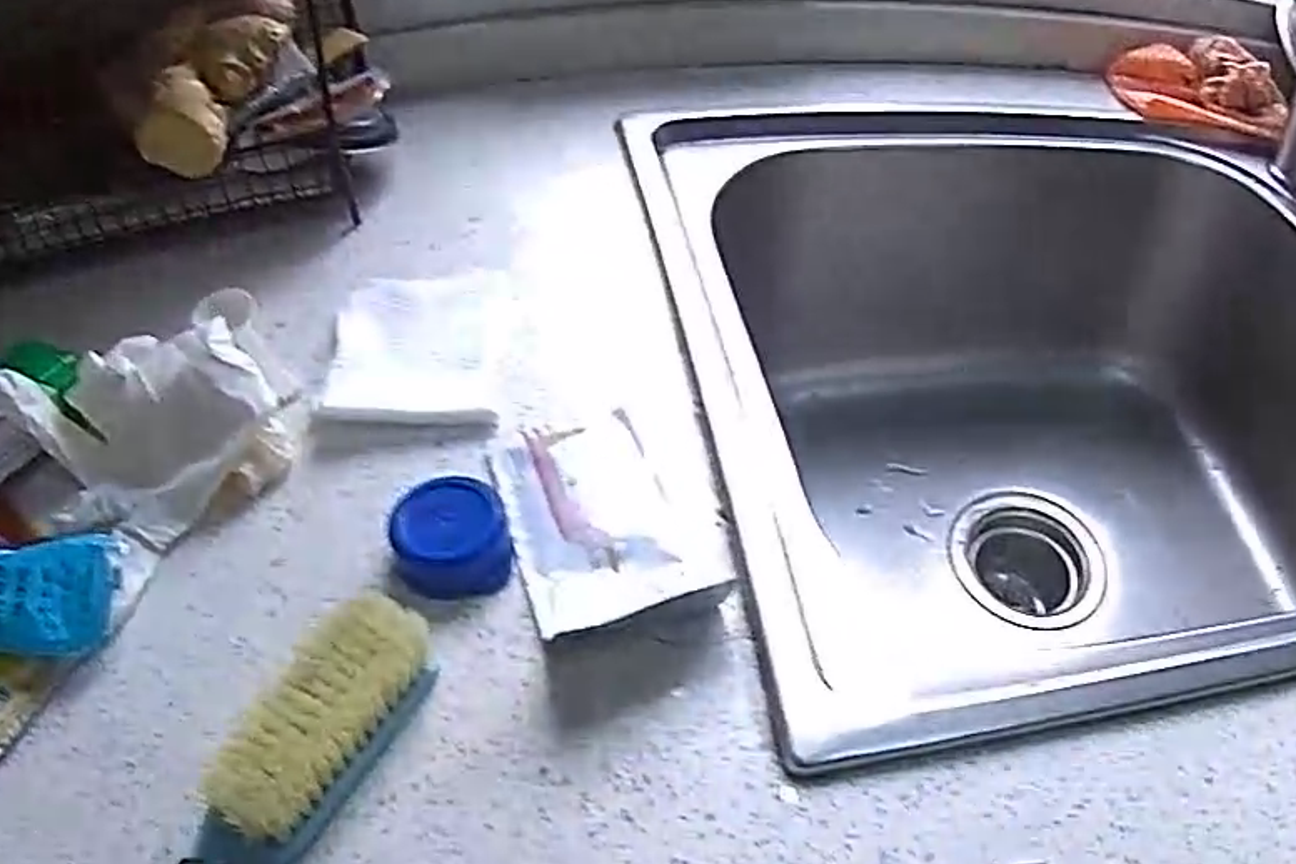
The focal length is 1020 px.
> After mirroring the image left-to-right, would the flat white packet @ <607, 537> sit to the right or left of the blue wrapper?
left
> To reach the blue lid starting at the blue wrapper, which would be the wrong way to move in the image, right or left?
left
